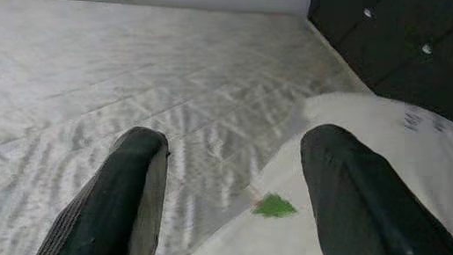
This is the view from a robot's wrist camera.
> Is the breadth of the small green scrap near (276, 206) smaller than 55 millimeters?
yep
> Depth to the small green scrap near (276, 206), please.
16.6 inches
